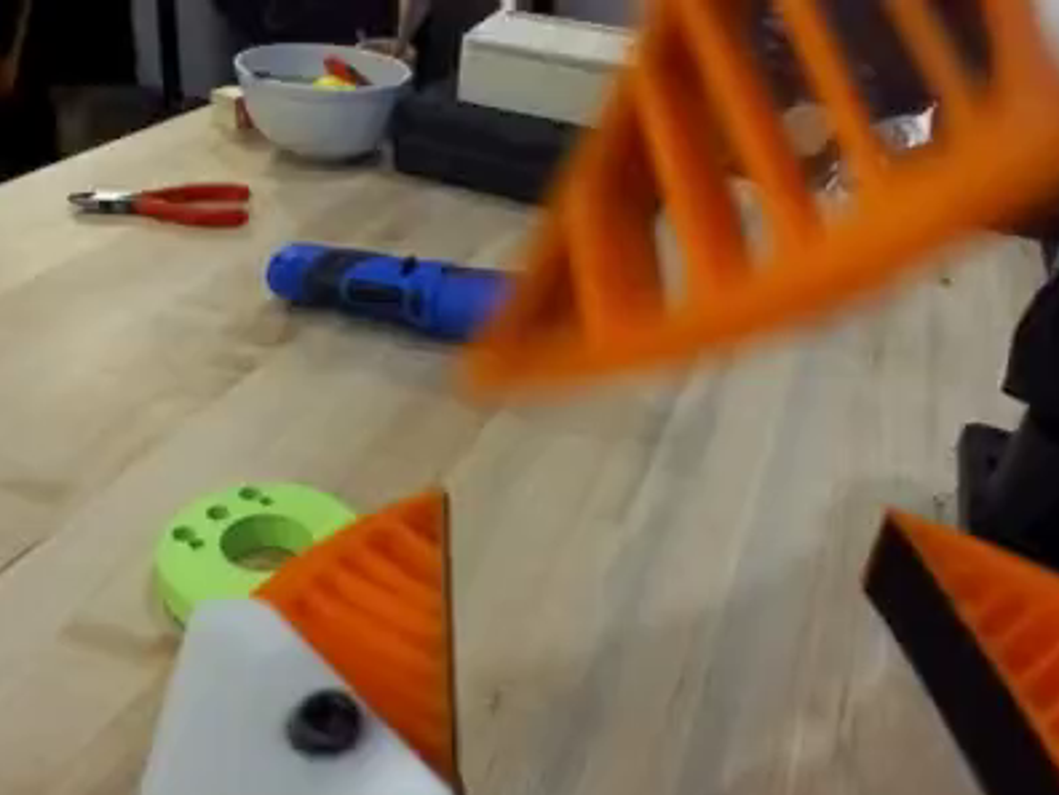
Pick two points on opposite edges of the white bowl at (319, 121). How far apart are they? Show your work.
Physical span ≈ 12.0 cm
Opposite edges: (247, 101), (394, 101)
Apparent span = 394 − 247 = 147 px
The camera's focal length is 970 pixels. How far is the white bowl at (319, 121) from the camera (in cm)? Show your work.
Depth = focal length × physical span ÷ apparent span = 970 × 12.0 ÷ 147 = 79.2 cm
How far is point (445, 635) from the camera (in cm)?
13.8
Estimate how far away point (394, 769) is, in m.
0.103
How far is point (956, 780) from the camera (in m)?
0.357
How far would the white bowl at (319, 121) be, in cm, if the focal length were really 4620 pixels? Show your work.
Depth = focal length × physical span ÷ apparent span = 4620 × 12.0 ÷ 147 = 377.1 cm
